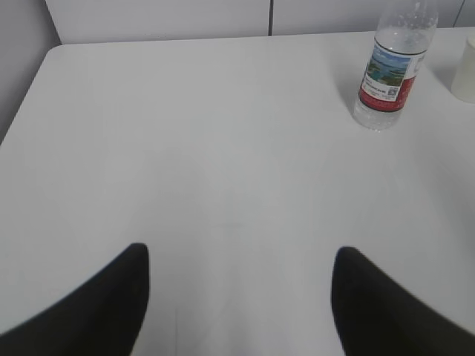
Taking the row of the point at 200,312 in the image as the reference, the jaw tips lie above it.
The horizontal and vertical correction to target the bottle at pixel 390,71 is 175 millimeters to the right and 24 millimeters up.
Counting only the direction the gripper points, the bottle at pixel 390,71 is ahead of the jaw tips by 346 millimeters.
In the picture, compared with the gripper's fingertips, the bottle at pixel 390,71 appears higher.
